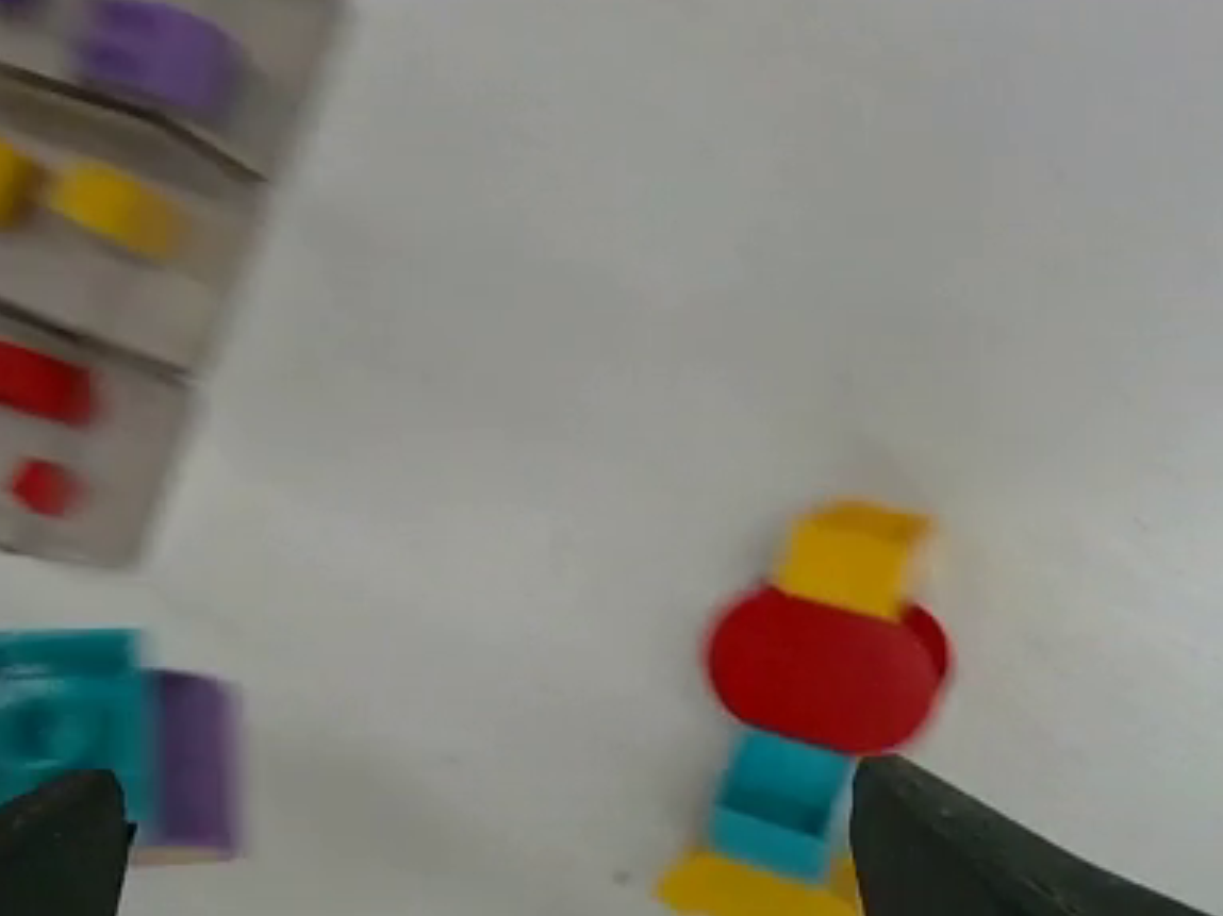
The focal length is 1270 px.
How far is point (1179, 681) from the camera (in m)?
0.35
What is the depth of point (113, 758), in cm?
19.5
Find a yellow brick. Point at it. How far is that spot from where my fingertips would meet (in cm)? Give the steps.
Where the fingertips would meet: pixel (485, 788), depth ≈ 14.9 cm
Yellow brick: pixel (854, 553), depth ≈ 32.2 cm
Ahead = object depth − fingertip depth = 32.2 − 14.9 = 17.3 cm
Right of the fingertips ≈ 8.8 cm
Down from the fingertips ≈ -3.7 cm
Distance = √(ahead² + right² + down²) = √(17.3² + 8.8² + (-3.7)²) = 19.8 cm
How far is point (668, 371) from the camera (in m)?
0.41
